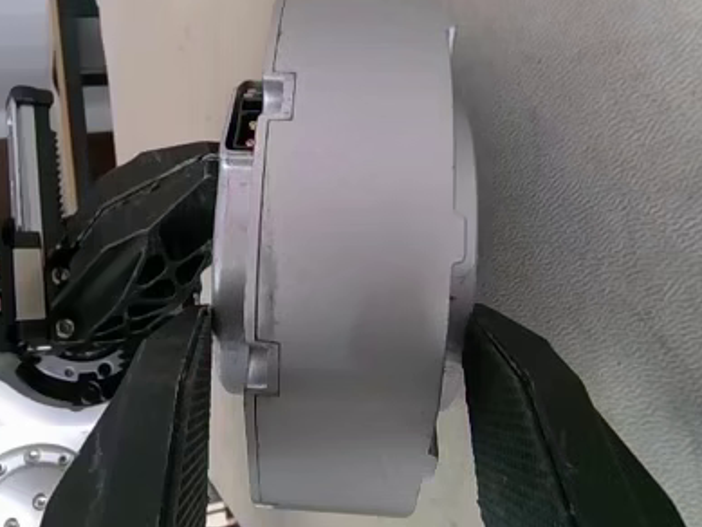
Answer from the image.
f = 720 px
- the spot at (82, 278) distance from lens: 15.6 centimetres
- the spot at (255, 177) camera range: 8.8 centimetres
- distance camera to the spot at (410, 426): 9.2 centimetres
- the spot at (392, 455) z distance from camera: 9.4 centimetres
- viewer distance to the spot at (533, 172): 12.8 centimetres
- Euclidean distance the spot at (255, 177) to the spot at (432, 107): 2.4 centimetres
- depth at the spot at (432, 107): 9.1 centimetres
